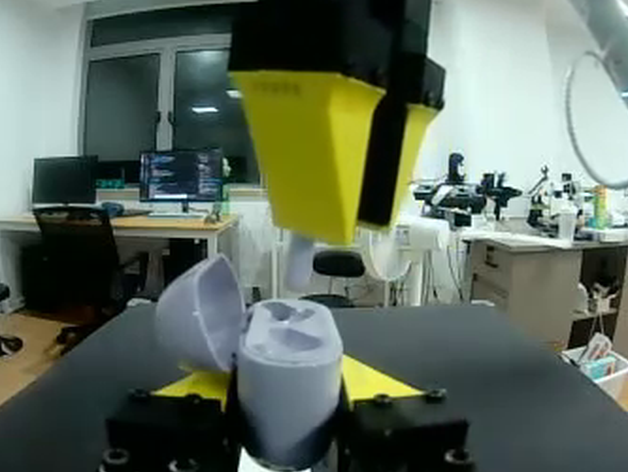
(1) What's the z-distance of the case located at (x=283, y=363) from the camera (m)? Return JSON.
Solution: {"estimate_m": 0.083}
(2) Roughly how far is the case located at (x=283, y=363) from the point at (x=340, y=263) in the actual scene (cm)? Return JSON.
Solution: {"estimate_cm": 198.8}
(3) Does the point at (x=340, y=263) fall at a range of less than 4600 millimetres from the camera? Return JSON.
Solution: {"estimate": true}
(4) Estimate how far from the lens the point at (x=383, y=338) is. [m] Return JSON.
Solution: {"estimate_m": 0.576}
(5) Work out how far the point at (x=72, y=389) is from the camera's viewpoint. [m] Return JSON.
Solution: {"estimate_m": 0.368}
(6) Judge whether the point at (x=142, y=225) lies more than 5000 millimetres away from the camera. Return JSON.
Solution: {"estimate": false}
